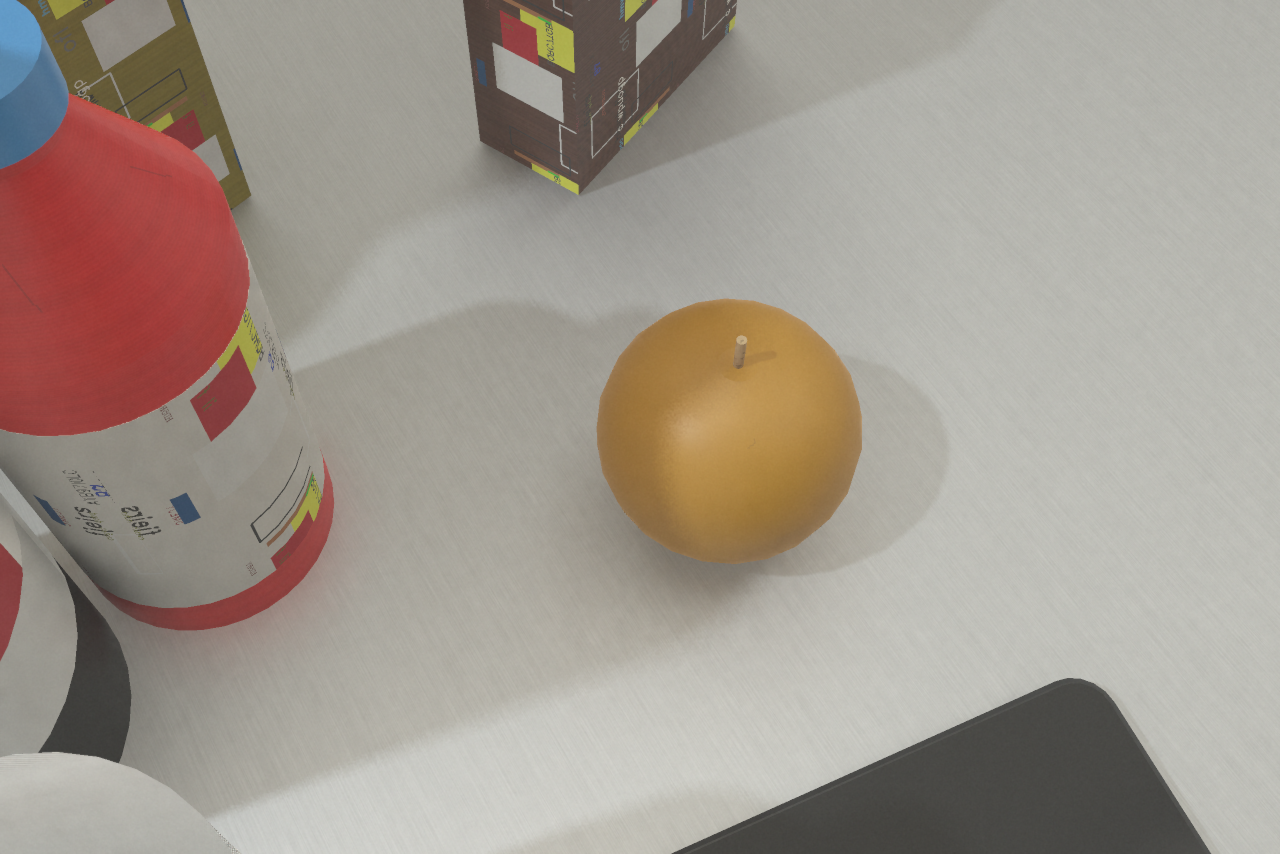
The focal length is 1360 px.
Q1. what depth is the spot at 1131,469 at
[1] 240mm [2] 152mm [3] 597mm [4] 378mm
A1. [4] 378mm

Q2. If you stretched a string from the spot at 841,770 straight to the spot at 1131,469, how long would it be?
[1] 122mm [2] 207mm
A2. [1] 122mm

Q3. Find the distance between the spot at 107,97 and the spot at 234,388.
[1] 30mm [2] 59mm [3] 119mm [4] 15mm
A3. [3] 119mm

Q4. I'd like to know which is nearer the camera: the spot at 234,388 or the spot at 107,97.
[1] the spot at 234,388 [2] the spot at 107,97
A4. [1] the spot at 234,388

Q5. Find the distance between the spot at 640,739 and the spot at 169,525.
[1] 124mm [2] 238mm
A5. [1] 124mm

